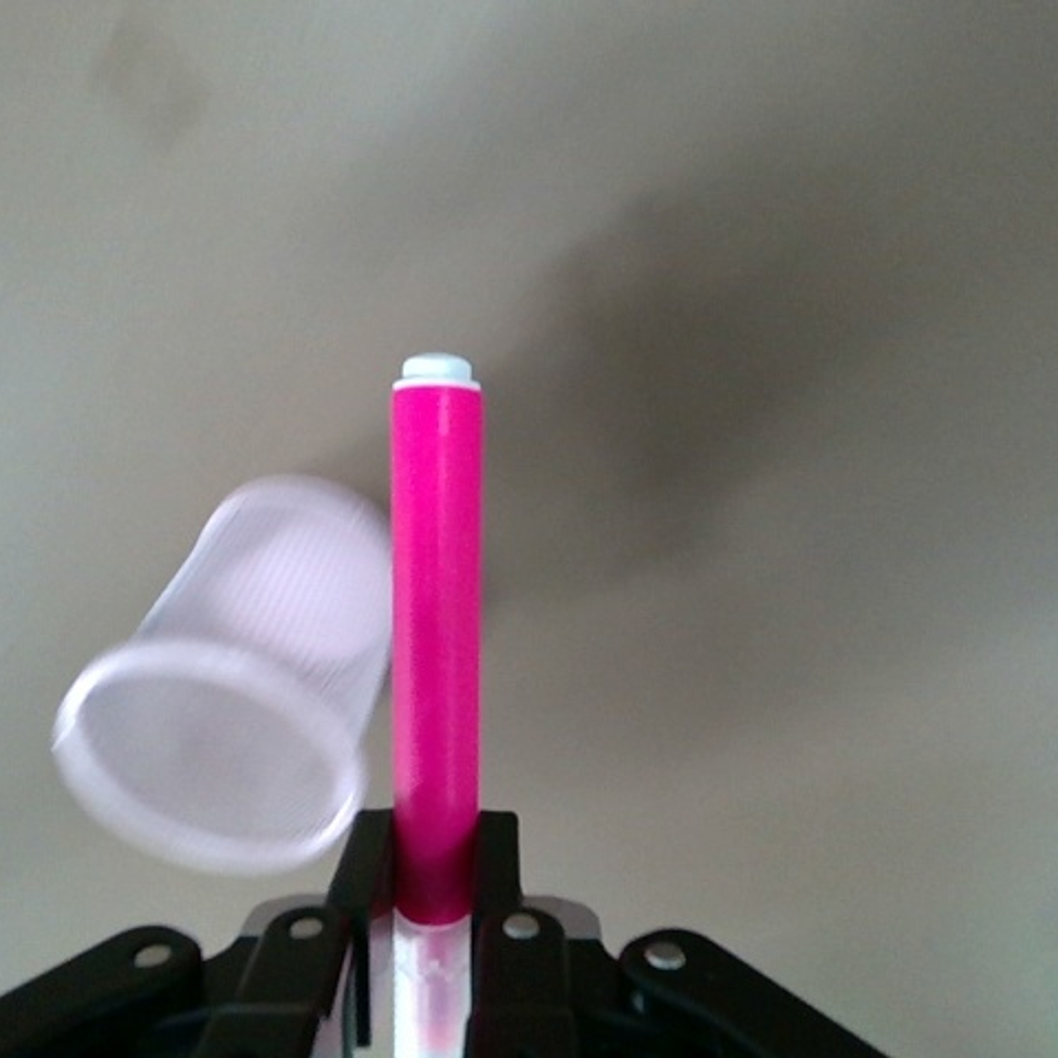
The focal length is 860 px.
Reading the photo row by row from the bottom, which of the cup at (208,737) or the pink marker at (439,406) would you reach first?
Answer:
The cup.
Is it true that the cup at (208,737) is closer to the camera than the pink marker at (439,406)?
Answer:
No.
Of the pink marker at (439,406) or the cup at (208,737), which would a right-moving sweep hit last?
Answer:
The pink marker.
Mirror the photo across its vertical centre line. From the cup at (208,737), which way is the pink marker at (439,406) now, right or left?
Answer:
Left.
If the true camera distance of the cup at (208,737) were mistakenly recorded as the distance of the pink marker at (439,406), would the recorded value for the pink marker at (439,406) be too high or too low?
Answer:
Too high.
